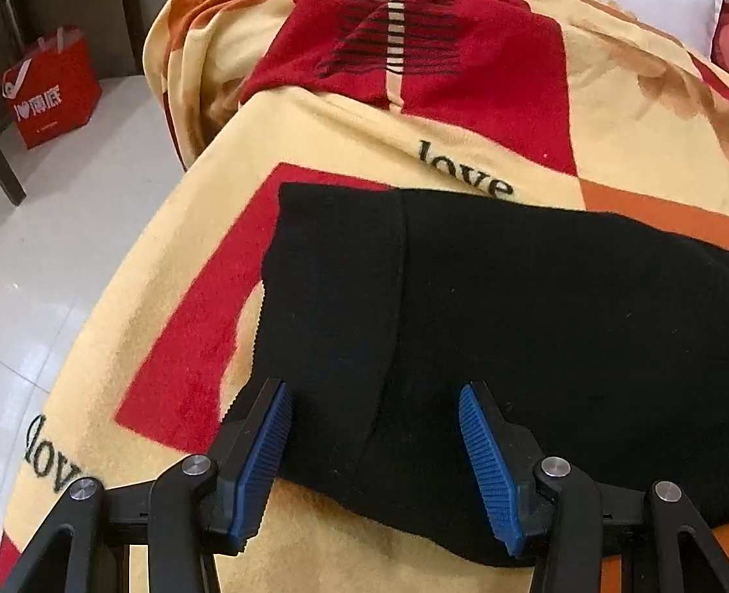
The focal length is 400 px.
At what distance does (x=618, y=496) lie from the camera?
0.069m

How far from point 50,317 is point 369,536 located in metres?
0.974

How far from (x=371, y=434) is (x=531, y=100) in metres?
0.244

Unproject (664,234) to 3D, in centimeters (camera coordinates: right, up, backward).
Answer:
(14.2, 2.9, -14.9)

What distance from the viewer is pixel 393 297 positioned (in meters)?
0.139

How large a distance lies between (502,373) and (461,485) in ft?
0.135

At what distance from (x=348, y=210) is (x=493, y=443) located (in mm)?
103

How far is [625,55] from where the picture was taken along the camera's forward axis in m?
0.215

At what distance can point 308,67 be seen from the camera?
0.254 meters

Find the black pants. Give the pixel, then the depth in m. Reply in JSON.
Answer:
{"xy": [510, 313], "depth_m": 0.140}

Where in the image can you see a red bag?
[50, 91]

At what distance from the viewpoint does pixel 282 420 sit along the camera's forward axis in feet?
0.357

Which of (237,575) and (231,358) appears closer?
(237,575)

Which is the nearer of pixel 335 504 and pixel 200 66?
pixel 335 504

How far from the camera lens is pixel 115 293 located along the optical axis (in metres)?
0.162

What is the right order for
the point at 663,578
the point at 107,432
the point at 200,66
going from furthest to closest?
the point at 200,66, the point at 107,432, the point at 663,578

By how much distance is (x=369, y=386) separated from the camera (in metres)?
0.127

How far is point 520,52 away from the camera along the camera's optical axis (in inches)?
9.18

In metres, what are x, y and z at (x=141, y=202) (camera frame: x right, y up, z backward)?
(-0.585, 0.243, -0.910)
